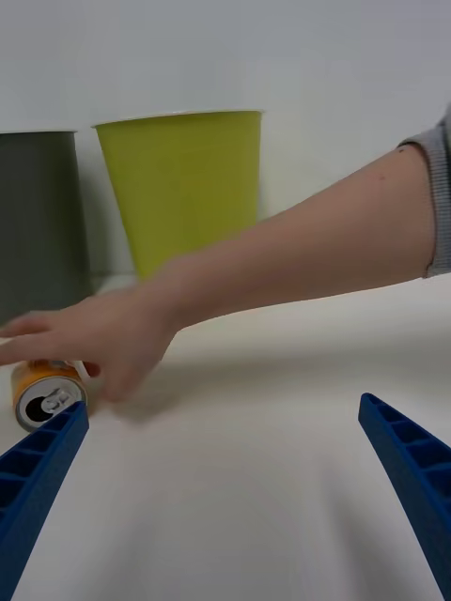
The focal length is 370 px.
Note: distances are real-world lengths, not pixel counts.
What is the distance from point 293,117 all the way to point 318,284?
39.2 cm

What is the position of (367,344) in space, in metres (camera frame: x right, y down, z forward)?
(0.147, 0.044, 0.376)

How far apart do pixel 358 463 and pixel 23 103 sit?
2.061ft

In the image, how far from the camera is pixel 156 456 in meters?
0.262

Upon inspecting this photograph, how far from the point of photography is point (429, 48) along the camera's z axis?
0.487 metres

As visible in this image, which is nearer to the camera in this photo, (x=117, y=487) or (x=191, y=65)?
(x=117, y=487)

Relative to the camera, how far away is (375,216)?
0.706ft

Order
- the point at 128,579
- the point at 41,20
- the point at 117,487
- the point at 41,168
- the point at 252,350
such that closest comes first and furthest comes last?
the point at 128,579 → the point at 117,487 → the point at 252,350 → the point at 41,168 → the point at 41,20

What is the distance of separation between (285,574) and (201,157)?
35.5 centimetres

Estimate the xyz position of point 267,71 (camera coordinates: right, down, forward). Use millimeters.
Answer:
(60, -319, 507)

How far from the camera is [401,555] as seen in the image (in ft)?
0.622

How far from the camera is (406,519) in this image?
205mm

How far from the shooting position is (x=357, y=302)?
0.465 metres

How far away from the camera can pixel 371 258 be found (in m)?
0.223

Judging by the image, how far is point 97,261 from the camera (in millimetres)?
635

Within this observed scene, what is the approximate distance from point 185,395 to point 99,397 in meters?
0.078

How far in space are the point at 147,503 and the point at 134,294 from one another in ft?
0.437

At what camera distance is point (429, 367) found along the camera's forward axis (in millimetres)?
332

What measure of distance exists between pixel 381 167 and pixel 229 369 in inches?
8.54

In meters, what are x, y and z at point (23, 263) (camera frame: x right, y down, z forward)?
(-0.242, -0.046, 0.443)

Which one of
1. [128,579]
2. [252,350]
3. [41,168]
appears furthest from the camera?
[41,168]

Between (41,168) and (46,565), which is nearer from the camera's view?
(46,565)

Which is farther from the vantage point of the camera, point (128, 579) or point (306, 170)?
point (306, 170)
